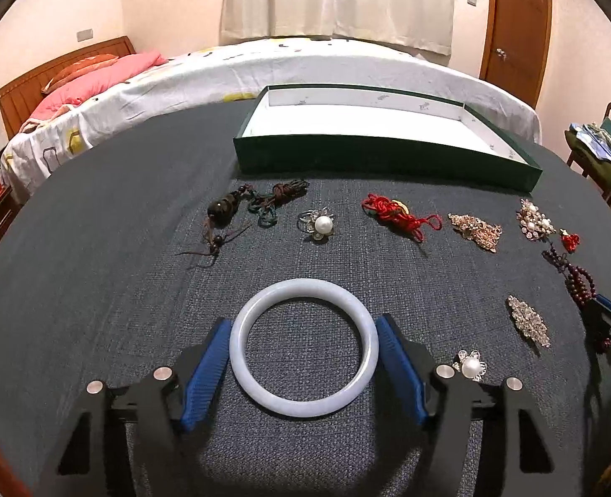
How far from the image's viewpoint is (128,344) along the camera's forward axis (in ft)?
0.37

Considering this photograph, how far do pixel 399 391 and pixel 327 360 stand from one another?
4.2cm

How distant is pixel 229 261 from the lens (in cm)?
15.2

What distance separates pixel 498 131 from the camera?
0.26 m

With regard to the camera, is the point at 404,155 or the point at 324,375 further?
the point at 404,155

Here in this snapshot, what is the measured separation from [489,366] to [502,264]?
0.267 ft

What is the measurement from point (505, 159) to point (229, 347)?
0.915ft

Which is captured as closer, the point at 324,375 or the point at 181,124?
the point at 324,375

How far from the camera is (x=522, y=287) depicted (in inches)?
5.20

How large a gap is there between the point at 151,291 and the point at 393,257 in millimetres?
151

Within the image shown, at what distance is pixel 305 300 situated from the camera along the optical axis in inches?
5.27

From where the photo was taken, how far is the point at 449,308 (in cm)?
12.7

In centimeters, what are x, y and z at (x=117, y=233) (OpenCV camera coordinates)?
(-15.7, -1.4, 17.3)

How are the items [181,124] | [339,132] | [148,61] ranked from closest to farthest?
[339,132], [181,124], [148,61]

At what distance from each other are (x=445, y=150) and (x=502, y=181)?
0.293 feet

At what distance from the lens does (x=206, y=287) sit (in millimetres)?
139

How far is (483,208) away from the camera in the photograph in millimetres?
188

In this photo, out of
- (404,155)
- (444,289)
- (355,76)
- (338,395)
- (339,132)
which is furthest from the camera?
(355,76)

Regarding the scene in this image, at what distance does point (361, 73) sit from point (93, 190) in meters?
0.53

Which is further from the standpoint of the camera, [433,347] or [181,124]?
[181,124]

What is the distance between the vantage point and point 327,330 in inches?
4.80

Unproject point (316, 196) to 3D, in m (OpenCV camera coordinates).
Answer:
(0.008, -0.039, 0.192)

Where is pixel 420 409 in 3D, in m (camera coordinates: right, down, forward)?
(0.034, 0.047, 0.059)
